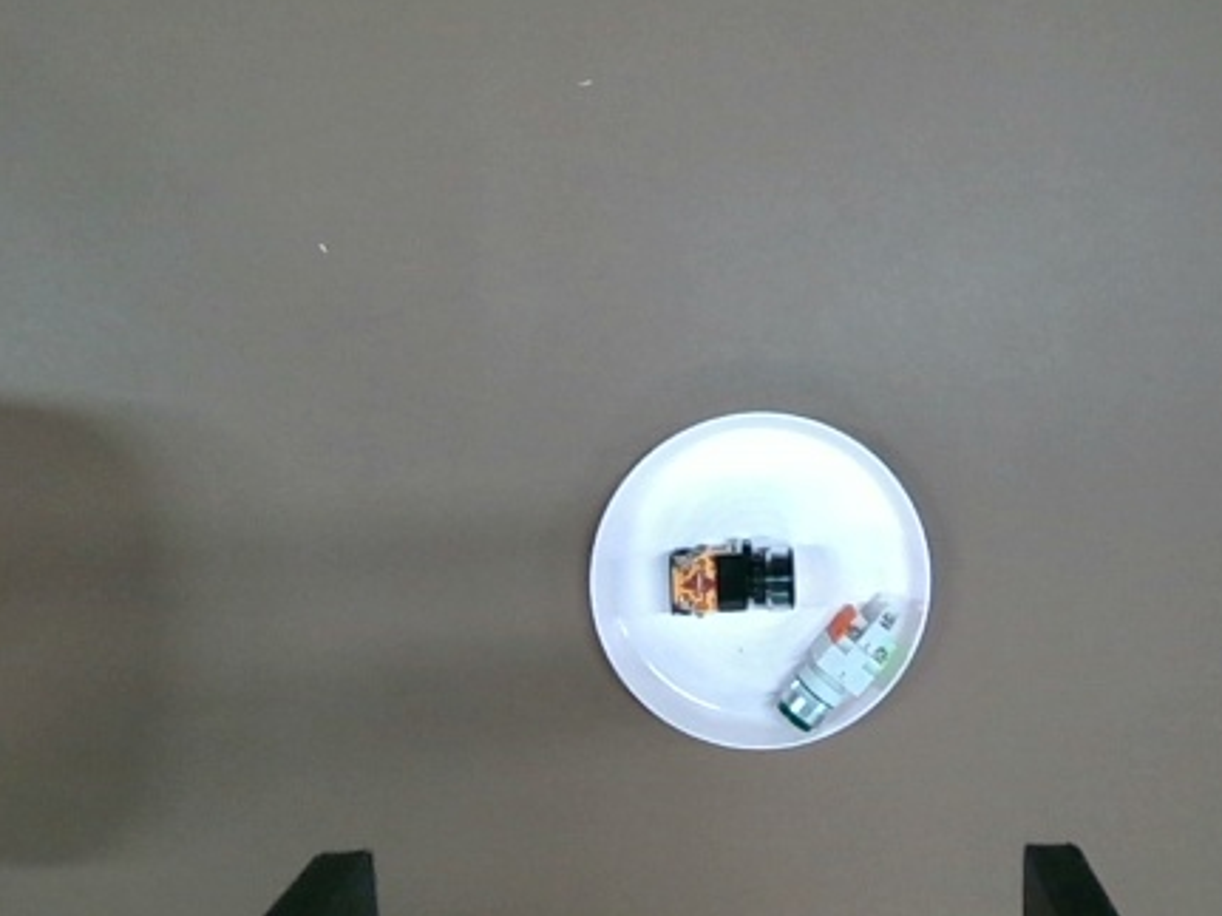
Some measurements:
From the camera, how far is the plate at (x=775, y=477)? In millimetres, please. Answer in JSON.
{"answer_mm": 606}

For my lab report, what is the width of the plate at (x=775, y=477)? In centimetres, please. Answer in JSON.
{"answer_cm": 18.5}

